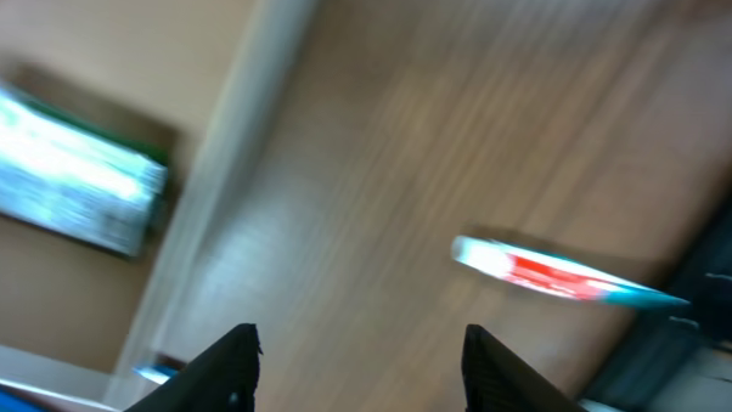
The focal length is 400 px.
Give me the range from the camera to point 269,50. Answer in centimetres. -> ~19.8 cm
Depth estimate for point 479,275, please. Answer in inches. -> ~10.1 in
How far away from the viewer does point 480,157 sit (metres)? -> ~0.229 m
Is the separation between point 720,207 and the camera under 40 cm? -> yes
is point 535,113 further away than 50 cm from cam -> no
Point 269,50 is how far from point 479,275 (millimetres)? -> ~183 mm
